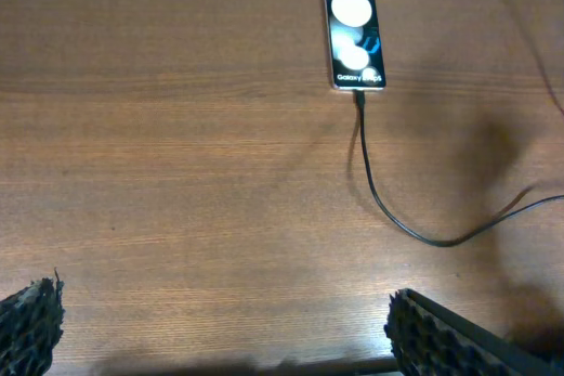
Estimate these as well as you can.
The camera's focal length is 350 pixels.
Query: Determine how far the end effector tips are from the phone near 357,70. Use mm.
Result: The phone near 357,70 is 431 millimetres away.
